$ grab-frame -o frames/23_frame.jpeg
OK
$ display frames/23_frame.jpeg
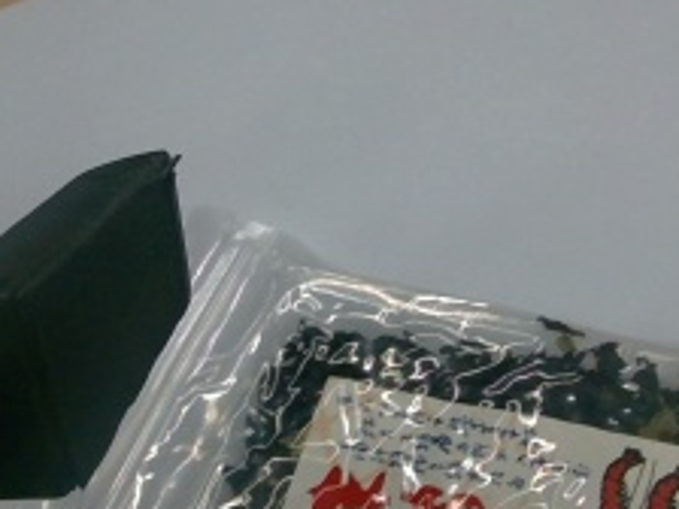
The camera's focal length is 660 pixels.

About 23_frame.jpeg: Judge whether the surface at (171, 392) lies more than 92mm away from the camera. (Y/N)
Y
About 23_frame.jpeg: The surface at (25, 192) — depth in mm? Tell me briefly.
About 283mm.
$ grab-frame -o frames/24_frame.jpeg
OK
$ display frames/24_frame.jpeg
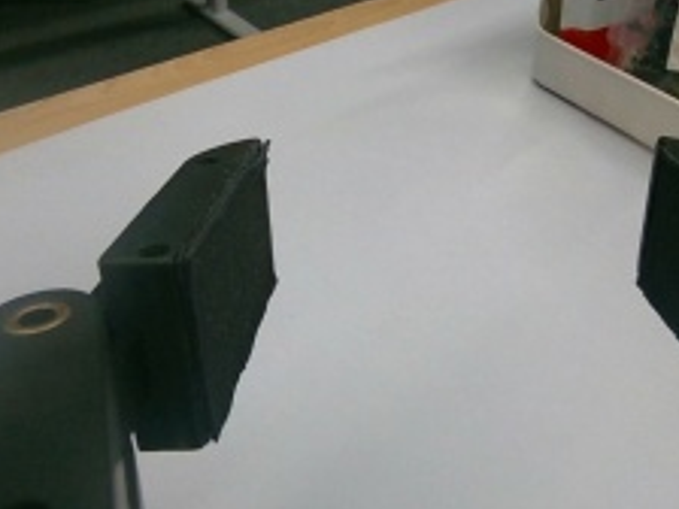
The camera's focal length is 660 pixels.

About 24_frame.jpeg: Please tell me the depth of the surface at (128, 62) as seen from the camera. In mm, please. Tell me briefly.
The surface at (128, 62) sits about 1808mm away.
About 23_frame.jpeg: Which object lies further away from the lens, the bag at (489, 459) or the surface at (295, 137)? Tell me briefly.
I'd go with the surface at (295, 137).
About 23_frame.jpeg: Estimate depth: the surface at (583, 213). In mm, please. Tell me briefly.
262mm.
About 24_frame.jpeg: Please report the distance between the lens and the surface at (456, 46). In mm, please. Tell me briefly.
569mm or so.
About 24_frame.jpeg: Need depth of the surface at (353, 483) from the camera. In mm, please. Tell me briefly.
I'd say 277mm.
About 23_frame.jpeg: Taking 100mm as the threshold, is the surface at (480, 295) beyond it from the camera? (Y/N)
Y
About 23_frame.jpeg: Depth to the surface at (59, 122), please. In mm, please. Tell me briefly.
It's about 305mm away.
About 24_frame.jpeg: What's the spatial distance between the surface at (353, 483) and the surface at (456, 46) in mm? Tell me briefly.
I'd say 415mm.
